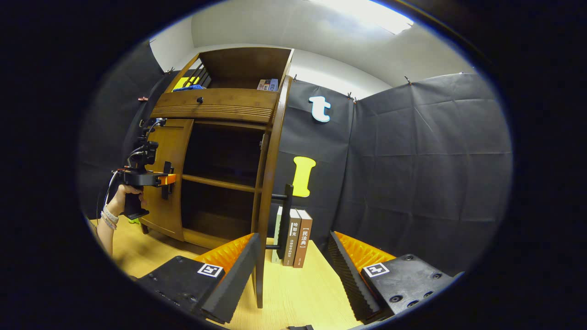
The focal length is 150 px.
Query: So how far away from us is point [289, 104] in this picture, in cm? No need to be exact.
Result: 108 centimetres
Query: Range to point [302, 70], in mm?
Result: 1462 millimetres
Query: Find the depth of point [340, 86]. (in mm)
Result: 1512 millimetres
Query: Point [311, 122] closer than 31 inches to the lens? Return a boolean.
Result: False
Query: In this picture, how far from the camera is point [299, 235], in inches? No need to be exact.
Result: 20 inches
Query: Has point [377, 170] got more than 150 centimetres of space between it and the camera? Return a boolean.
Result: False
